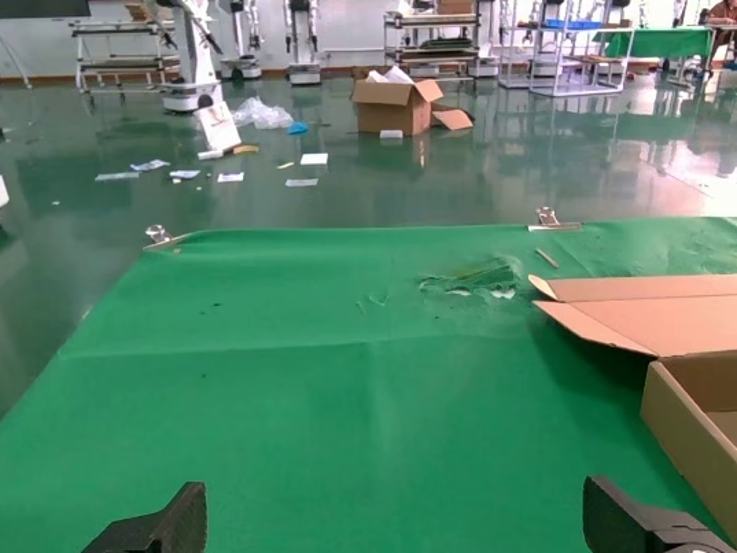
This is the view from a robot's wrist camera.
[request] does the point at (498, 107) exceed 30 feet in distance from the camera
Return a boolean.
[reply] False
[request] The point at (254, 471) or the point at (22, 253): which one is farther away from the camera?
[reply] point at (22, 253)
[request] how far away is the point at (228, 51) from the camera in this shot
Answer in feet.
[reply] 17.7
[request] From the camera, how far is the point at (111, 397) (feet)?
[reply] 1.5
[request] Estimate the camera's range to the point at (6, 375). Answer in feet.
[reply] 5.4
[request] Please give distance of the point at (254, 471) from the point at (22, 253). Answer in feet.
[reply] 8.3
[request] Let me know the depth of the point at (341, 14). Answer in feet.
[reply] 17.6
